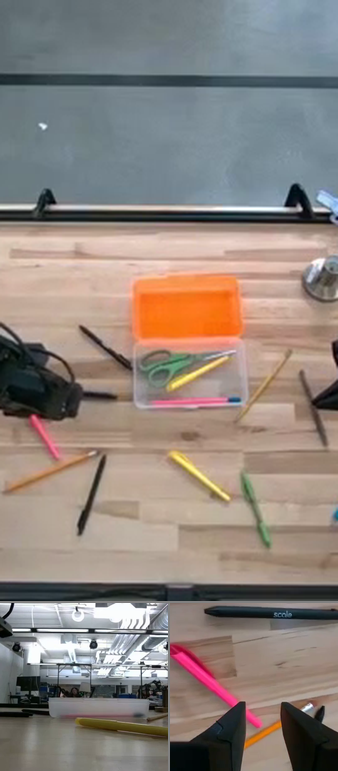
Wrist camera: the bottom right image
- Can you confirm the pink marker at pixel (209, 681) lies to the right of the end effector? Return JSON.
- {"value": false}
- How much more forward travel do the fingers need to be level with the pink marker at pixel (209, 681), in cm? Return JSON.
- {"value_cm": 5.9}
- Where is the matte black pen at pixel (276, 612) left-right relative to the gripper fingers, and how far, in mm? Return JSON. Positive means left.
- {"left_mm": -13}
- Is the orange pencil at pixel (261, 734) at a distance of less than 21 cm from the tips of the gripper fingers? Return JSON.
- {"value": true}
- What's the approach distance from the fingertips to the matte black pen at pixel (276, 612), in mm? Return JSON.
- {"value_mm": 70}
